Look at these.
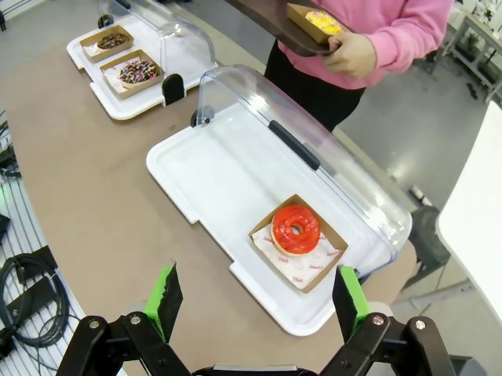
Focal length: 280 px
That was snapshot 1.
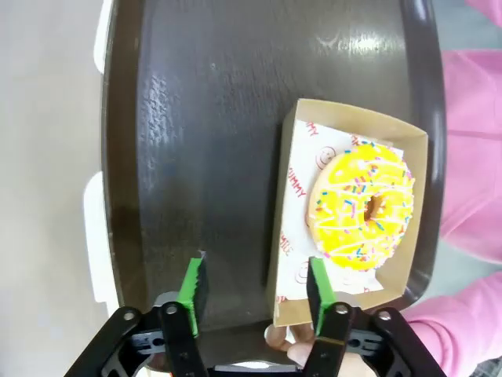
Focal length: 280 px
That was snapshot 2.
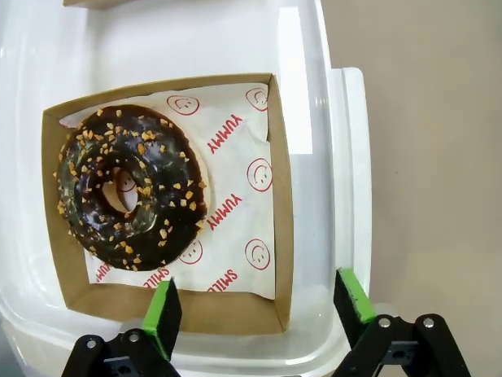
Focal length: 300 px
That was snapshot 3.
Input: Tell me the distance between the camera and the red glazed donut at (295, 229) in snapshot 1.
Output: The distance between the lens and the red glazed donut at (295, 229) in snapshot 1 is 50.3 cm.
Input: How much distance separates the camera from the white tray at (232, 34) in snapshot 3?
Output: Looking through the camera, the white tray at (232, 34) in snapshot 3 is about 15.5 cm away.
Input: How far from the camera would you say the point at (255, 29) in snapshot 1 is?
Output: The point at (255, 29) in snapshot 1 is at a depth of 241.2 cm.
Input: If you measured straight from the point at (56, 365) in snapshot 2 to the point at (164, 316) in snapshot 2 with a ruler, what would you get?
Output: The point at (56, 365) in snapshot 2 and the point at (164, 316) in snapshot 2 sit about 45.3 cm from each other.
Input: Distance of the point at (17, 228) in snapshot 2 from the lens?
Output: The point at (17, 228) in snapshot 2 is at a depth of 29.8 cm.
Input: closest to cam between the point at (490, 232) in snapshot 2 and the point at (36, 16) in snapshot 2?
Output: Between the point at (490, 232) in snapshot 2 and the point at (36, 16) in snapshot 2, the one that comes first in depth is the point at (36, 16) in snapshot 2.
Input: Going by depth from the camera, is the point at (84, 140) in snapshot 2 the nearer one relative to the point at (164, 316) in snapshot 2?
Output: Nope
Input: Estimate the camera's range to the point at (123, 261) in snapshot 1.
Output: The camera sees the point at (123, 261) in snapshot 1 at a depth of 45.2 cm.
